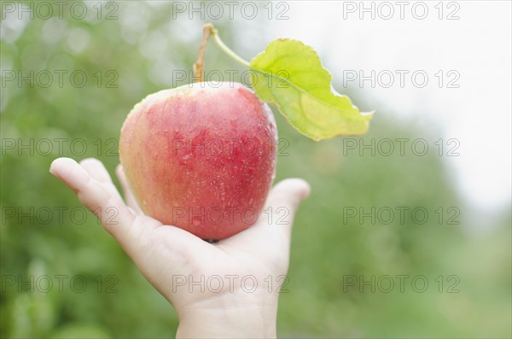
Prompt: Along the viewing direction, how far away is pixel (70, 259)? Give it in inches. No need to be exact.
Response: around 20 in

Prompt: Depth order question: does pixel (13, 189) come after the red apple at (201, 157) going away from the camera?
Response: yep

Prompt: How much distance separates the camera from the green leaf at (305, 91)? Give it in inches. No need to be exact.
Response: around 16 in

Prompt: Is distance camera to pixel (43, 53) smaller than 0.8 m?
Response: yep

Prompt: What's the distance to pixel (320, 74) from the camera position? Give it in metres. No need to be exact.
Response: around 0.40 m

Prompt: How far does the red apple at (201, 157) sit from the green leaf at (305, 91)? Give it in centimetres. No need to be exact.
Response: around 6 cm

